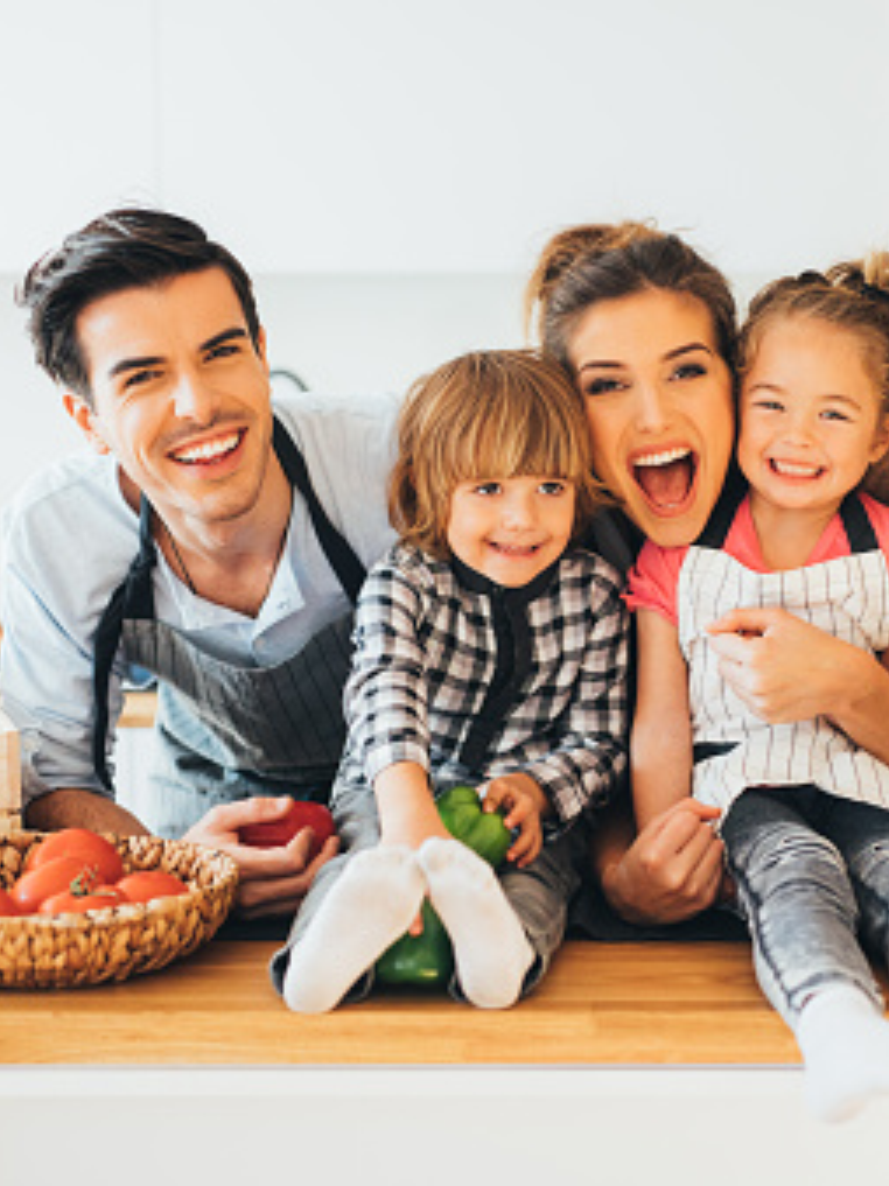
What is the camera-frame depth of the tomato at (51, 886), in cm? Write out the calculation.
Opposite edges: (14, 900), (89, 866)
Physical size across the line of sight ≈ 6.1 cm
Size in pixels = √((89 − 14)² + (900 − 866)²) = 82 px
Focal length ≈ 1720 px
Distance = focal length × physical size / size in pixels = 1720 × 6.1 / 82 = 128.0 cm
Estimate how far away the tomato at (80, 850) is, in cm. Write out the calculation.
Opposite edges: (29, 856), (125, 873)
Physical size across the line of sight ≈ 7.5 cm
Size in pixels = √((125 − 29)² + (873 − 856)²) = 97 px
Distance = focal length × physical size / size in pixels = 1720 × 7.5 / 97 = 133.0 cm
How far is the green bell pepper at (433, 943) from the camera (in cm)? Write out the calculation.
Opposite edges: (473, 788), (400, 988)
Physical size across the line of sight ≈ 15.5 cm
Size in pixels = √((473 − 400)² + (988 − 788)²) = 213 px
Distance = focal length × physical size / size in pixels = 1720 × 15.5 / 213 = 125.2 cm
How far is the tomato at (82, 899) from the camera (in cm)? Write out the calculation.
Opposite edges: (38, 910), (125, 898)
Physical size across the line of sight ≈ 6.3 cm
Size in pixels = √((125 − 38)² + (910 − 898)²) = 88 px
Distance = focal length × physical size / size in pixels = 1720 × 6.3 / 88 = 123.1 cm
